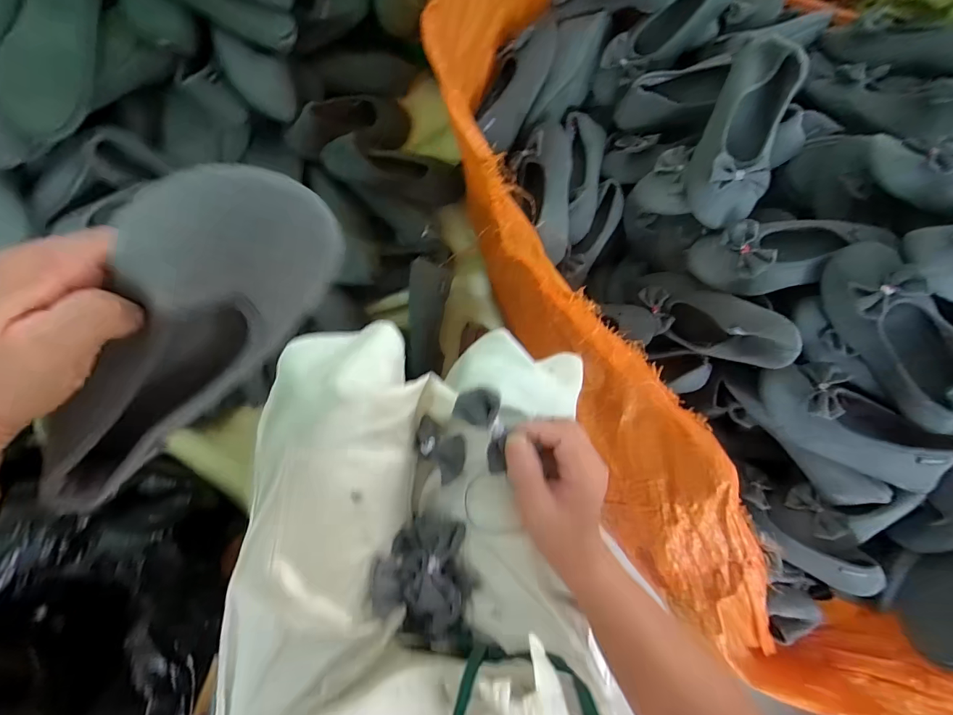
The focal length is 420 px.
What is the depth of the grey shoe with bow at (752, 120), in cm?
56.3
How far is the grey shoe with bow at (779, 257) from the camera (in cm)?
56.2
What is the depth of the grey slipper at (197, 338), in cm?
23.6
